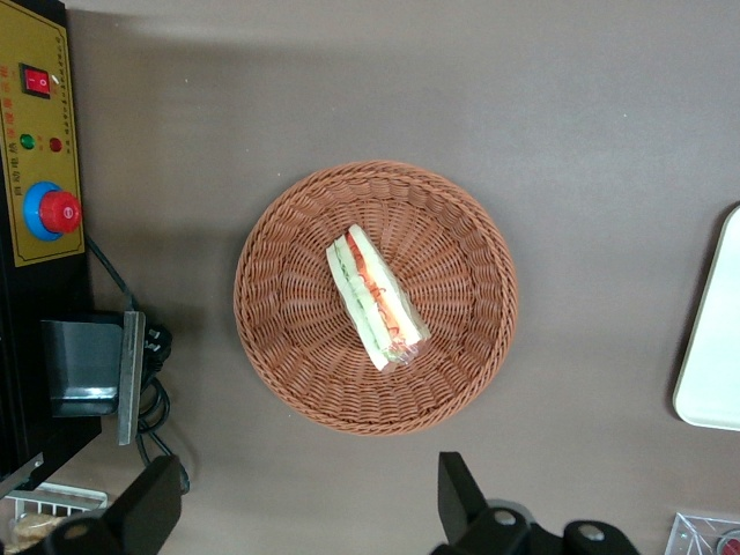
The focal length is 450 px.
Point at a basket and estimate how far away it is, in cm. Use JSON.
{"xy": [437, 239], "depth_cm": 49.0}
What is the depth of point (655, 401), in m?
0.53
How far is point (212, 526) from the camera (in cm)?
59.8
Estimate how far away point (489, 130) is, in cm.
47.4
